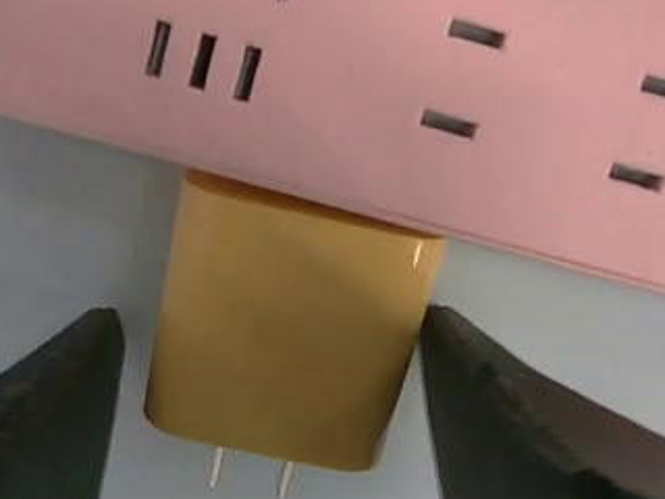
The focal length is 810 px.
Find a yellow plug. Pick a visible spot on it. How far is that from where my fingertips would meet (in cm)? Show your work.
Where the fingertips would meet: pixel (267, 332), depth ≈ 14.9 cm
Yellow plug: pixel (291, 333), depth ≈ 13.0 cm
Forward = object depth − fingertip depth = 13.0 − 14.9 = -1.9 cm
Right of the fingertips ≈ 0.4 cm
Down from the fingertips ≈ -0.2 cm
Distance = √(forward² + right² + down²) = √((-1.9)² + 0.4² + (-0.2)²) = 2.0 cm
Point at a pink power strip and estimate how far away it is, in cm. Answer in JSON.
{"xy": [479, 84], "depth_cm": 11.5}
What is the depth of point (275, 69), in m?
0.115
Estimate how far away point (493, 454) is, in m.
0.100
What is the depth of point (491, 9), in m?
0.112
